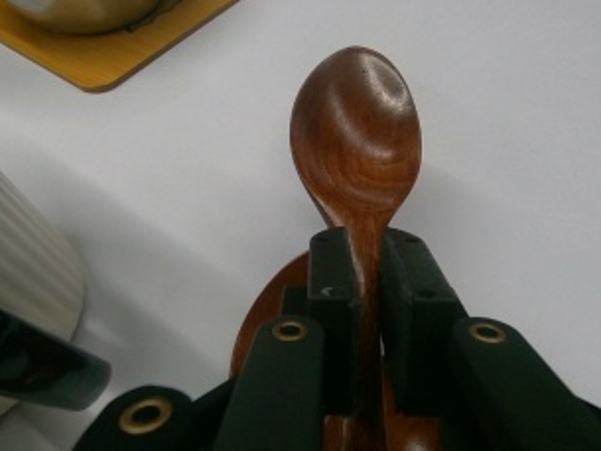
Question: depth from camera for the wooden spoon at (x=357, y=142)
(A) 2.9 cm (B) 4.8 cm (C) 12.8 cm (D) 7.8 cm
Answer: C

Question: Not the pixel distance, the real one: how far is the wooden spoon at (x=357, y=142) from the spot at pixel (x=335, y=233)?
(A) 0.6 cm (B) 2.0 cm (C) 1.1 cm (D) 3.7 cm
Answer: D

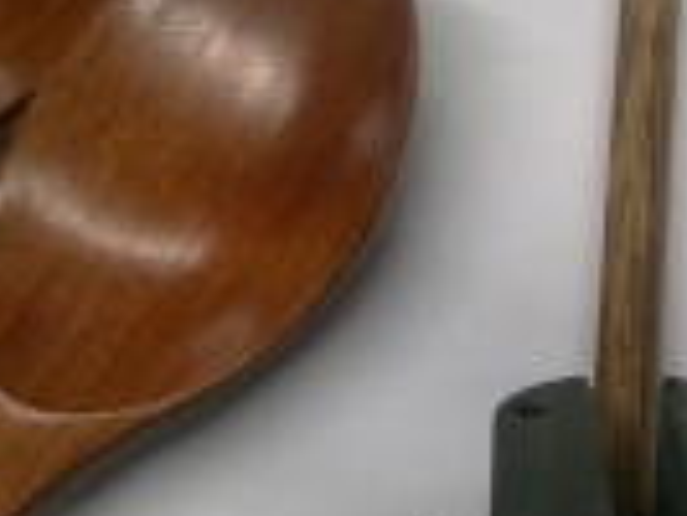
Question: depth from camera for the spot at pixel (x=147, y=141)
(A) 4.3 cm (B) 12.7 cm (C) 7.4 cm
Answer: B

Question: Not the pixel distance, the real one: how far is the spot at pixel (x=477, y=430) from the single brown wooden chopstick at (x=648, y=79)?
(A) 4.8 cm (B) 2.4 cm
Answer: A

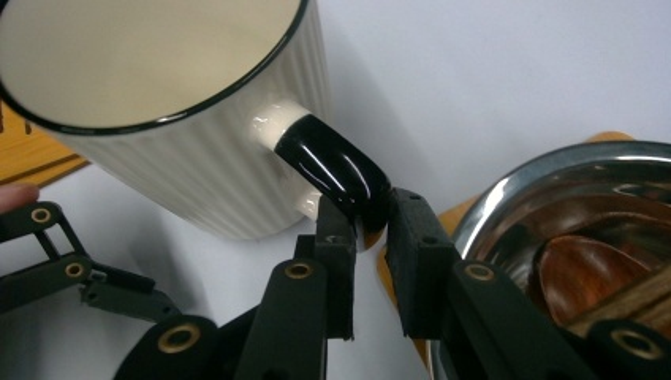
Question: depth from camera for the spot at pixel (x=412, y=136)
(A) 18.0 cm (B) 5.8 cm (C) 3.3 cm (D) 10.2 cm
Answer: A

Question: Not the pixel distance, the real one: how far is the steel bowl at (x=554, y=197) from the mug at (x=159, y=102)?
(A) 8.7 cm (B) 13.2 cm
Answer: B

